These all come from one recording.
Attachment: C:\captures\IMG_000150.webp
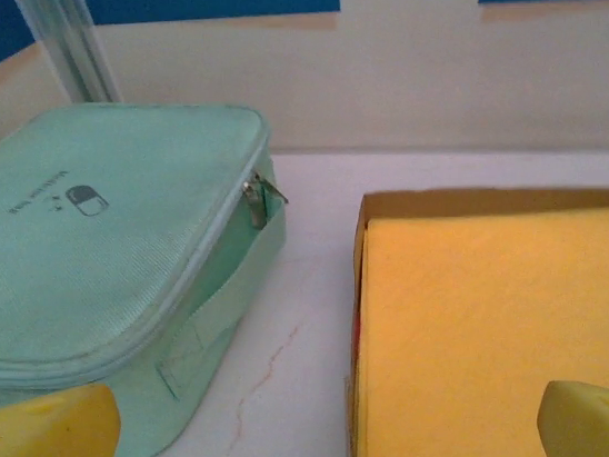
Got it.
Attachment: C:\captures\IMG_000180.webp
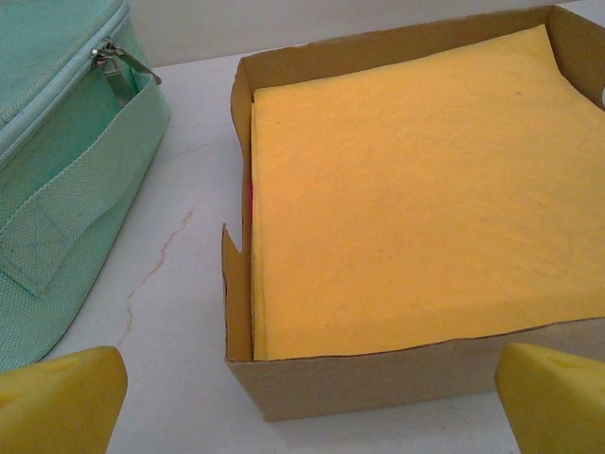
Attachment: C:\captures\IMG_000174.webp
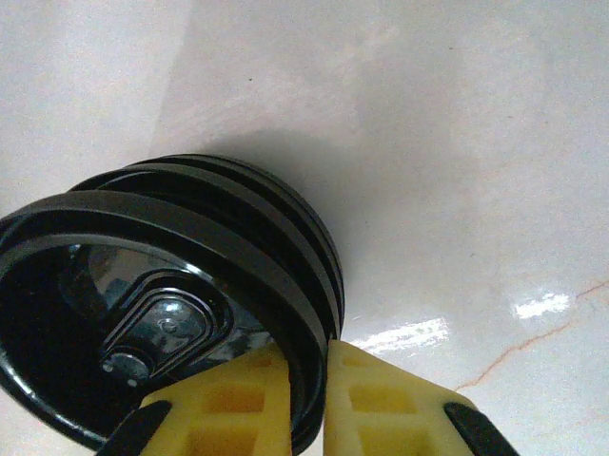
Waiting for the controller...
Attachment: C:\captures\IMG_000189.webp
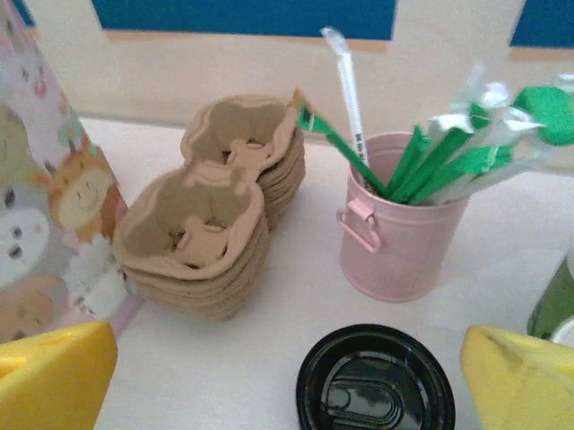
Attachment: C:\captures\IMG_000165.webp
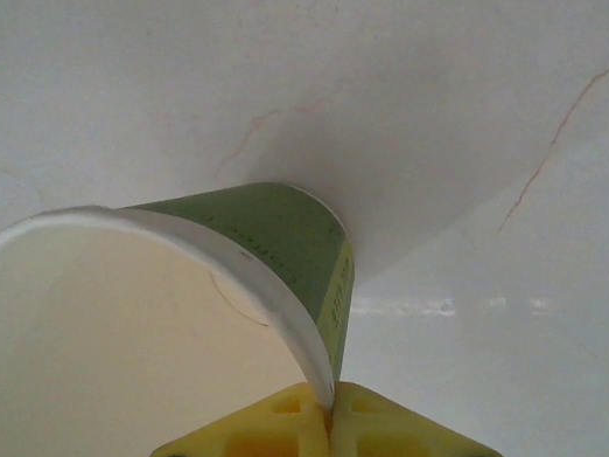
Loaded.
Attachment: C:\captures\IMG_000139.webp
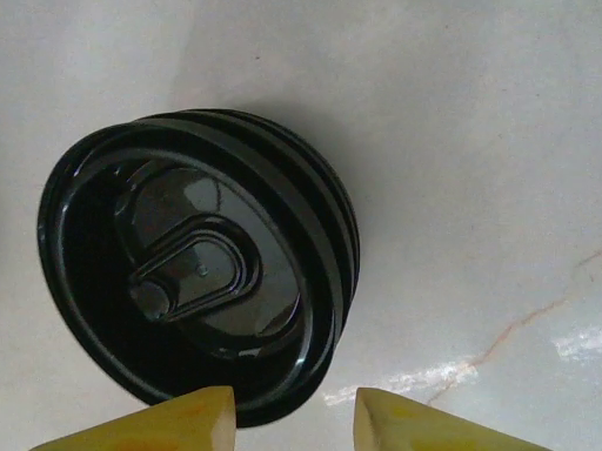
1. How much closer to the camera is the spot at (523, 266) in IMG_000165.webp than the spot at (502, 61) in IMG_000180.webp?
72 mm.
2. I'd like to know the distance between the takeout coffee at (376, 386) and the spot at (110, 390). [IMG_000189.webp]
201 mm.
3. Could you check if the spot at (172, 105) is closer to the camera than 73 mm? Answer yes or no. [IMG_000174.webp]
No.
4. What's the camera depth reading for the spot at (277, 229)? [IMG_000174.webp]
87 mm.
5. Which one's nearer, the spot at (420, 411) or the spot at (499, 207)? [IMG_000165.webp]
The spot at (499, 207).
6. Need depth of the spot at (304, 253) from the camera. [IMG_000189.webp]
356 mm.
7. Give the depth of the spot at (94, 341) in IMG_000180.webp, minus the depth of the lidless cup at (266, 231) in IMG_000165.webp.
76 mm.
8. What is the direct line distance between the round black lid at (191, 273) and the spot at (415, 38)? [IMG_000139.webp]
101 mm.
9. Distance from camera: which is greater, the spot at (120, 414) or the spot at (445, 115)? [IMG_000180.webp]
The spot at (445, 115).
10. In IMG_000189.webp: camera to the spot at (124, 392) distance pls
269 mm.
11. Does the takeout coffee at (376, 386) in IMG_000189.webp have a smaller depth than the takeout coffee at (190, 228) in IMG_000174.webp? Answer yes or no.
No.
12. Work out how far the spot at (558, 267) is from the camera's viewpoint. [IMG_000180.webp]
150 mm.
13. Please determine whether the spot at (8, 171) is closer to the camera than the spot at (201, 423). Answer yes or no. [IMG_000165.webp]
No.
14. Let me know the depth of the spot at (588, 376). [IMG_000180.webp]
71 mm.
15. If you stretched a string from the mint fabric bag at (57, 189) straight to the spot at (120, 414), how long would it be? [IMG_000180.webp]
106 mm.
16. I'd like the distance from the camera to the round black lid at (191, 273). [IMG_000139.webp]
152 mm.
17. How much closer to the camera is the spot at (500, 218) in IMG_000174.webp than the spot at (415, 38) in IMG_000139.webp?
27 mm.
